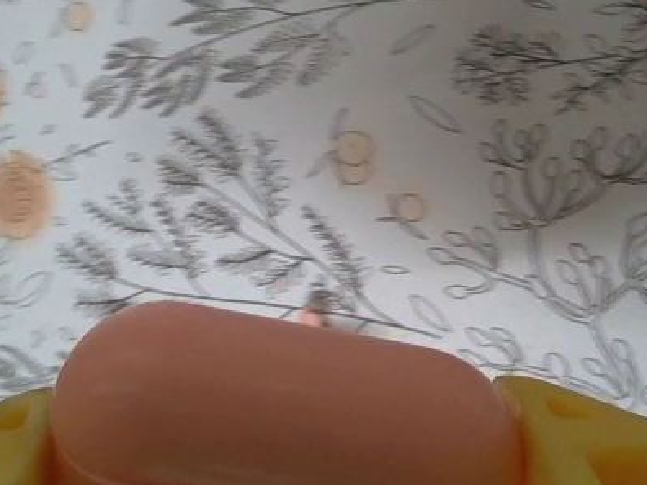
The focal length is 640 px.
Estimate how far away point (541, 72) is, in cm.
13.9
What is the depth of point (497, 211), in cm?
14.5
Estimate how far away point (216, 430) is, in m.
0.071
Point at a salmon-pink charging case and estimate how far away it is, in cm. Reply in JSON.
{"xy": [224, 438], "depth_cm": 7.1}
